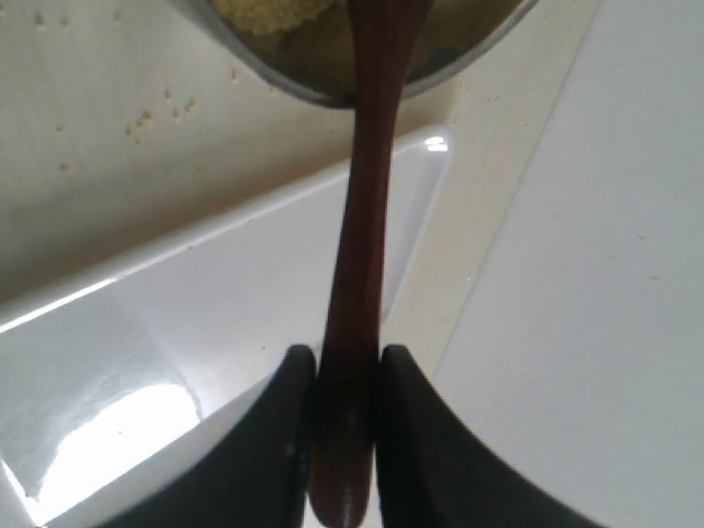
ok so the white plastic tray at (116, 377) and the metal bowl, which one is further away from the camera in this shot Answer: I'd go with the white plastic tray.
